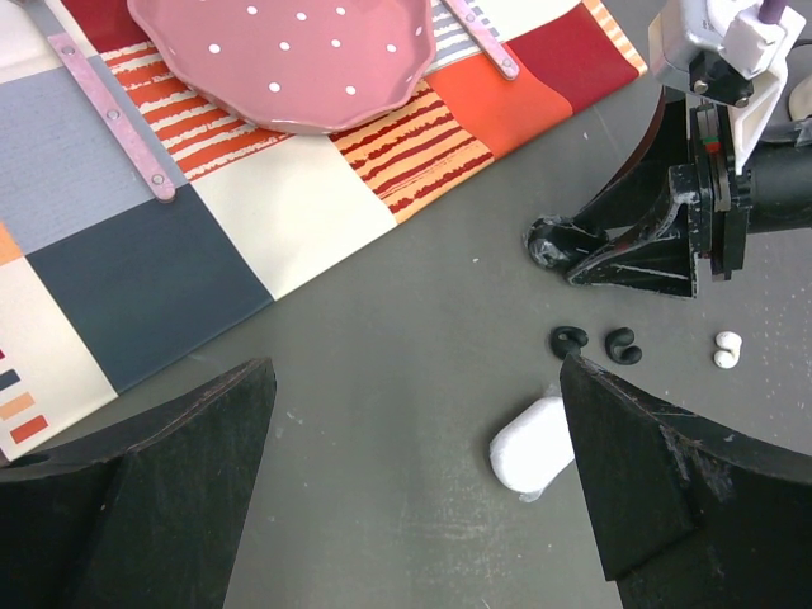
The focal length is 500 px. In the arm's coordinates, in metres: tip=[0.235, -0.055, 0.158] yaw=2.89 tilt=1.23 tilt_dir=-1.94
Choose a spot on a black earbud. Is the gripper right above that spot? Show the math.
Black earbud: pixel (618, 339)
Going straight down, the gripper lands at: (340, 422)
Gap right in the picture ≈ 0.189 m
Gap up in the picture ≈ 0.061 m
Picture right, in the arm's axes = (cos(yaw), sin(yaw)) = (cos(2.89), sin(2.89)) = (-0.969, 0.249)
Picture up, in the arm's axes = (-sin(yaw), cos(yaw)) = (-0.249, -0.969)
Move = gap right × picture right + gap up × picture up = 0.189 × (-0.969, 0.249) + 0.061 × (-0.249, -0.969) = (-0.198, -0.012) m
Target = tip + move = (0.235, -0.055) + (-0.198, -0.012) = (0.037, -0.067) m
Distance to move = √((-0.198)² + (-0.012)²) = 0.198 m
Lined up (within 0.02 m)? 0.198 ≥ 0.02, so no
